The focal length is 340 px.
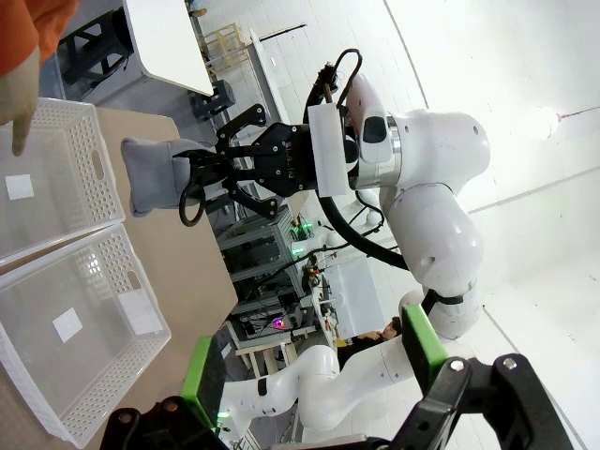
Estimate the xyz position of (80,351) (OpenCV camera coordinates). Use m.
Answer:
(-0.328, 0.179, 0.408)

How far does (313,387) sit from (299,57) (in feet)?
12.699

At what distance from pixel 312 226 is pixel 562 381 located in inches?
110.97

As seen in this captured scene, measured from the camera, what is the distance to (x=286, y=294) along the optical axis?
9.150 ft

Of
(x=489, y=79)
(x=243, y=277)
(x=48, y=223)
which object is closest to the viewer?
(x=48, y=223)

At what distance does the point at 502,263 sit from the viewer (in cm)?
402.3

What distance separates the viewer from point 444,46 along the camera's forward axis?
135.26 inches

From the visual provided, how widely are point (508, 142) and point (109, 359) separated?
4.468 metres

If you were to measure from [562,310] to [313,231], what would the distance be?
10.148 feet

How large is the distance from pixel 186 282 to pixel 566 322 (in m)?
3.946

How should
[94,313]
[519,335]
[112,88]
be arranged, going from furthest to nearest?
[519,335] → [112,88] → [94,313]

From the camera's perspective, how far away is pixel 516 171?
3.685m

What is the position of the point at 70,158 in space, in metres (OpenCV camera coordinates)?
(-0.402, -0.124, 0.489)

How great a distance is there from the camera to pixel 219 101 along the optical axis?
3309mm

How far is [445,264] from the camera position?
35.9 cm

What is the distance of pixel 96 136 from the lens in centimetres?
48.5

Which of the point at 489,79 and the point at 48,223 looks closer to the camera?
the point at 48,223

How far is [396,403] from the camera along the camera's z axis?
111.99 inches

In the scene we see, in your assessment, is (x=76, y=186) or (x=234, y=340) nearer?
(x=76, y=186)

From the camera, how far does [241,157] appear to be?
0.371 meters

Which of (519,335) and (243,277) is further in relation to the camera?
(519,335)

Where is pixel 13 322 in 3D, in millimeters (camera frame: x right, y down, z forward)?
(-364, 116, 307)

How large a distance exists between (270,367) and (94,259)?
2.615 metres
